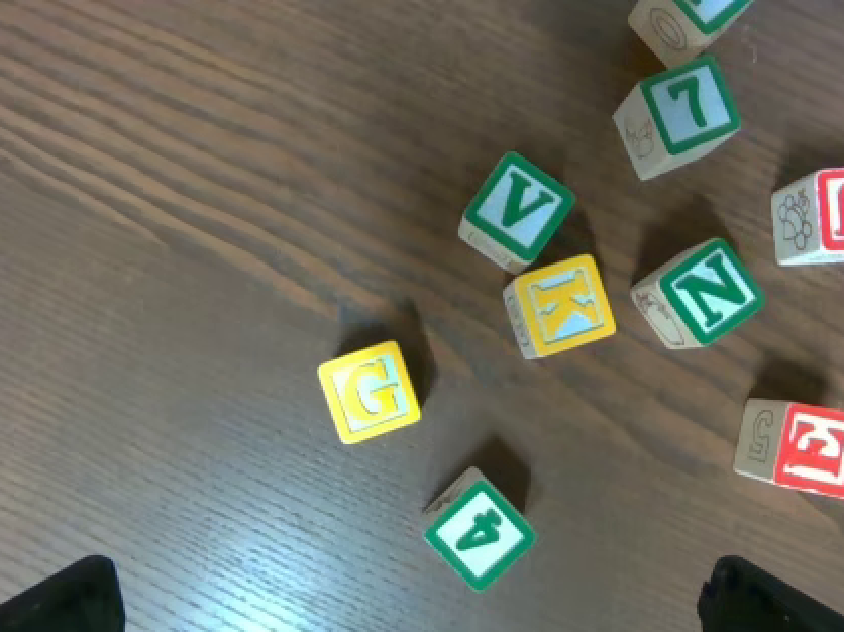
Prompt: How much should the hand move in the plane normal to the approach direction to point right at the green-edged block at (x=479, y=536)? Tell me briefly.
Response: You'd move 26 mm to the right and 85 mm down.

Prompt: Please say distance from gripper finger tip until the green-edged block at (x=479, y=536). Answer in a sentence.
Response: The green-edged block at (x=479, y=536) sits 142 mm from the gripper's fingertips.

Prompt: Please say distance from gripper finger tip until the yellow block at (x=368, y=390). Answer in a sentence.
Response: The yellow block at (x=368, y=390) sits 140 mm from the gripper's fingertips.

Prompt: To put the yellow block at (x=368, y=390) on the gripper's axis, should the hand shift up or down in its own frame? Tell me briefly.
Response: Move the gripper down.

